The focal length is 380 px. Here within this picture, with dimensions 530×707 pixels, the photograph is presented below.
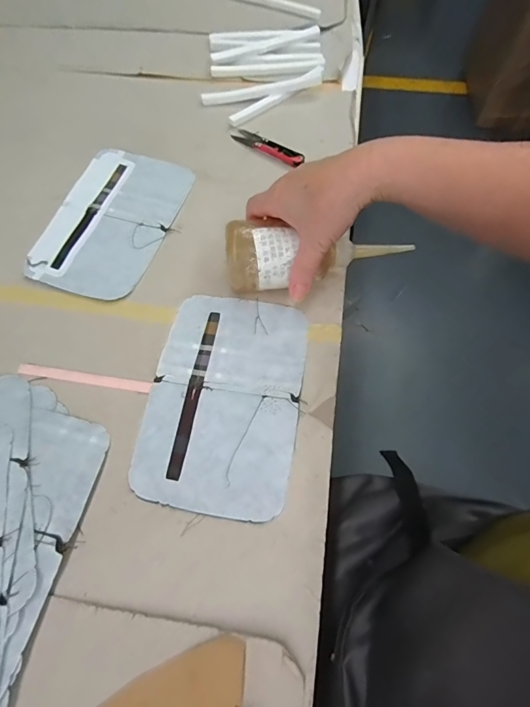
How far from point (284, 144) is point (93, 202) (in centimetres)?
24.2

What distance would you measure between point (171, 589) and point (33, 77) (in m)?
0.67

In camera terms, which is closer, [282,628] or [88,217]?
[282,628]

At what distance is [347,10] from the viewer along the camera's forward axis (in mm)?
620

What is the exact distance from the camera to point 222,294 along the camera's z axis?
1.269 feet

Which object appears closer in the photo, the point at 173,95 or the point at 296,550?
the point at 296,550

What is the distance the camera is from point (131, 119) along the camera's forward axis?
49.7cm

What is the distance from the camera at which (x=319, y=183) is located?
0.29 m

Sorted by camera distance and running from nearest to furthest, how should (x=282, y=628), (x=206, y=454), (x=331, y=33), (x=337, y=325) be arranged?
1. (x=282, y=628)
2. (x=206, y=454)
3. (x=337, y=325)
4. (x=331, y=33)

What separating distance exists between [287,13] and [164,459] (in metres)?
0.71

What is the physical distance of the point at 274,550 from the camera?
28.2cm

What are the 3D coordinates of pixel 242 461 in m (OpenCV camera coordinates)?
(-0.018, 0.089, 0.315)

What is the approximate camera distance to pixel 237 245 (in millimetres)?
342

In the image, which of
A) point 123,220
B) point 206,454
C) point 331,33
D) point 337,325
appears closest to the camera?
point 206,454

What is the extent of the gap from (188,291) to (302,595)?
0.28m

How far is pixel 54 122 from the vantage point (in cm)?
49.5

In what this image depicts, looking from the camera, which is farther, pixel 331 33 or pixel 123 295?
pixel 331 33

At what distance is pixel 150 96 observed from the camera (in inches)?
20.26

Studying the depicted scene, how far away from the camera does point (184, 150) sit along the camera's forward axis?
0.48 m

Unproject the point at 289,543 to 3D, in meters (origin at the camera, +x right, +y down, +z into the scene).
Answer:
(0.019, 0.141, 0.283)

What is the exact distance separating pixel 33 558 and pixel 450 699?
10.84 inches

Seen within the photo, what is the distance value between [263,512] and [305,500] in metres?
0.03

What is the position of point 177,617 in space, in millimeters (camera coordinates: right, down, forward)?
(-62, 185, 269)
